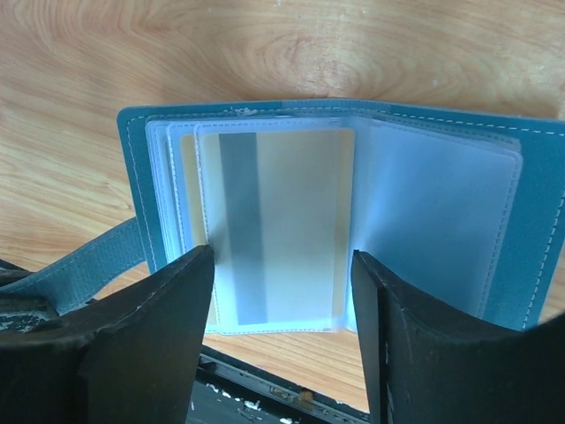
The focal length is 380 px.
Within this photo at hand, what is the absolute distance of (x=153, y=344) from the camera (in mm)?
88

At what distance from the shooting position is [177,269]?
11.5cm

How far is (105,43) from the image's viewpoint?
0.169 m

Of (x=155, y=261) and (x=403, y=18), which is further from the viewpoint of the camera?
(x=155, y=261)

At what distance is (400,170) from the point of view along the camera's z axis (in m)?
0.129

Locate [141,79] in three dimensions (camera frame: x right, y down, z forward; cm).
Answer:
(-6.2, -5.9, 16.9)

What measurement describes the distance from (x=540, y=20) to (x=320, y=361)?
173 millimetres

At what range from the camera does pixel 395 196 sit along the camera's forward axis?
133 millimetres

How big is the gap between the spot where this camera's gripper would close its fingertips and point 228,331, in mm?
45

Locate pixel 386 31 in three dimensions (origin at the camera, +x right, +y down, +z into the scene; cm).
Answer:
(3.5, -6.0, 12.4)

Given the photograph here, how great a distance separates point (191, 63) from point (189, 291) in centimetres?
9.5

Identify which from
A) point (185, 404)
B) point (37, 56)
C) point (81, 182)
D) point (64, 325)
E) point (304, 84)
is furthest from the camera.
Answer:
point (81, 182)

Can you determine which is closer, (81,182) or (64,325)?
(64,325)

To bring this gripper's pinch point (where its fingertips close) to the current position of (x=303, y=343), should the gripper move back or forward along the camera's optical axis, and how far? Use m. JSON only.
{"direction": "forward", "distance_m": 0.049}

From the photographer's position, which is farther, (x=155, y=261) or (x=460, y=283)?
(x=155, y=261)

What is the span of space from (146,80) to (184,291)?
10.4cm

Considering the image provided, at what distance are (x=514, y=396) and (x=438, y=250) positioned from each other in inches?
3.77

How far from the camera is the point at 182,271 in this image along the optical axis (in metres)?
0.114

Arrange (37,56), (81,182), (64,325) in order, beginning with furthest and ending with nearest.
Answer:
(81,182) → (37,56) → (64,325)

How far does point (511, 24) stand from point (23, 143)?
24.1 centimetres

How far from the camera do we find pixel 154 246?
0.493 ft

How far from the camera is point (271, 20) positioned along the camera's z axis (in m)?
0.137

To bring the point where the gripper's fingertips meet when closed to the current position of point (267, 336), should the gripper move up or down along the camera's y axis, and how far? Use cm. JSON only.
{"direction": "down", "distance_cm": 5.1}

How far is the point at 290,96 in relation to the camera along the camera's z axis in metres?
0.146

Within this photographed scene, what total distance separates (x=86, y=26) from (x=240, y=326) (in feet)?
0.488

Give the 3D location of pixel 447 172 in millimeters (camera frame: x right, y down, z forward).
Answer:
(54, -13, 121)

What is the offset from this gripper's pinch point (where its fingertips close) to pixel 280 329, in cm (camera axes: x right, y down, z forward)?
(-0.1, 3.4, 1.7)
